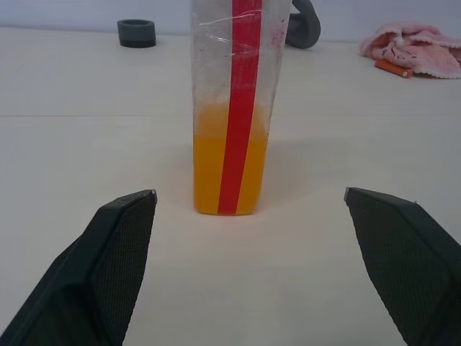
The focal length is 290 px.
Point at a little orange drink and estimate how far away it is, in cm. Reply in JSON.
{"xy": [238, 34], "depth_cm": 13.1}
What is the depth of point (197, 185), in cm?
17.5
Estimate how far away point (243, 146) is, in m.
0.16
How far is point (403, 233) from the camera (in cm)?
7.2
